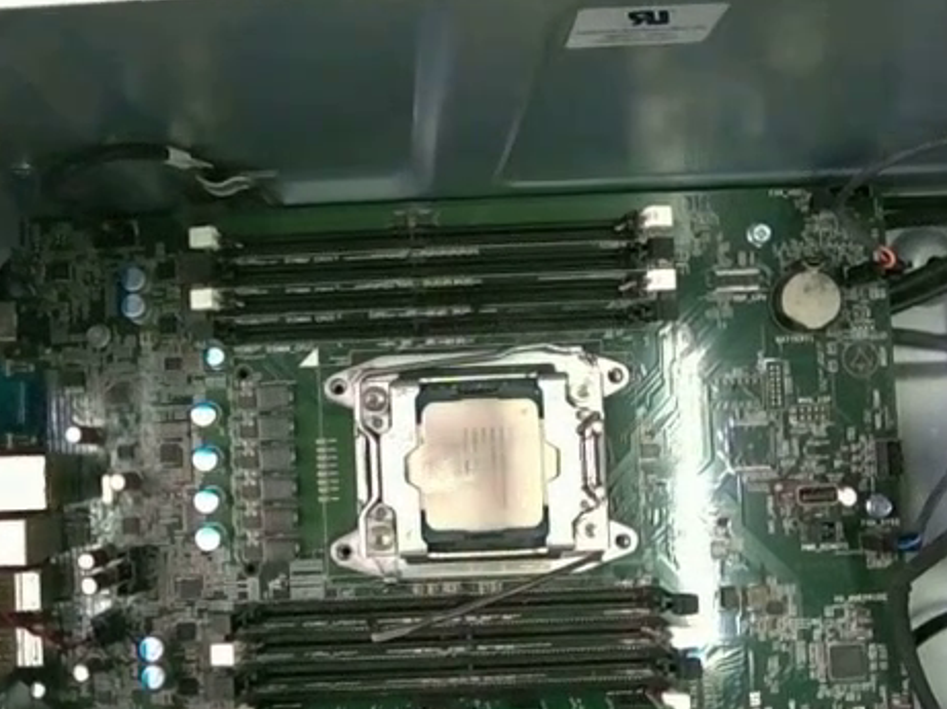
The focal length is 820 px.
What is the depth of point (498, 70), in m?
0.189
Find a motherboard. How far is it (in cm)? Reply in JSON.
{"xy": [545, 463], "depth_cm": 27.1}
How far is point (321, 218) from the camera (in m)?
0.281
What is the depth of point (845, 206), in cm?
27.8
